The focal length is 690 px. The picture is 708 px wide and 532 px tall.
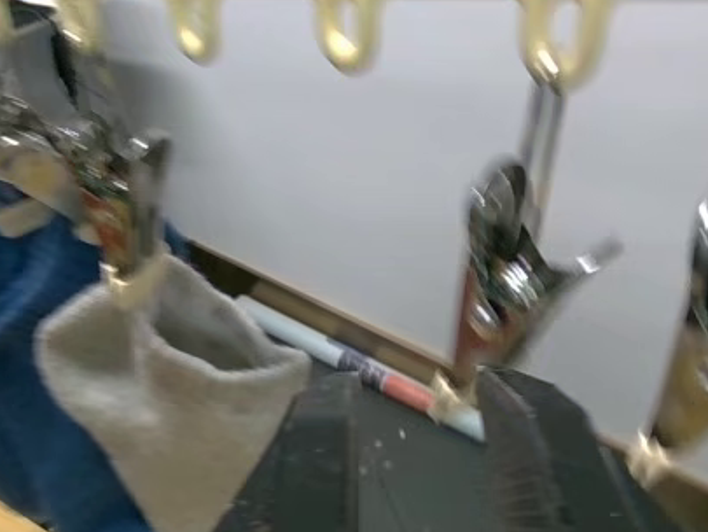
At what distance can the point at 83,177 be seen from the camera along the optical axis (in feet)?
0.66

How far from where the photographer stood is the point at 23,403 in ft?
0.84

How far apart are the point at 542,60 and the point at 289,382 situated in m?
0.15

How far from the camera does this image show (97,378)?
8.98 inches

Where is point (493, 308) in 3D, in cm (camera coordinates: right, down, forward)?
(3.8, 1.2, 18.7)

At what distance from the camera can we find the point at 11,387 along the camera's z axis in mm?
249

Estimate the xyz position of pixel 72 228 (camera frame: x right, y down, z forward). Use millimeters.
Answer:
(-95, -12, 232)

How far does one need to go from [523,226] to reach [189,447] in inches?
5.61

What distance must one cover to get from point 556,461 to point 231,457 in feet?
0.64

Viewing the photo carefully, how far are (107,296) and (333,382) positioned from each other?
145mm

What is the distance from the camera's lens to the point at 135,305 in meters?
0.21

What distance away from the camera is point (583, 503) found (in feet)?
0.22

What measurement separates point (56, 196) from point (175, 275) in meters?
0.04

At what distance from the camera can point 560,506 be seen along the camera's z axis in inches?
2.67

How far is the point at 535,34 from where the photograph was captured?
0.14m

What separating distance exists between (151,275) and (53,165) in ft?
0.14

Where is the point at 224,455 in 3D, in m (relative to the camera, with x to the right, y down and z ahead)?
(-0.048, 0.070, 0.247)

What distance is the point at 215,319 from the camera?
241mm
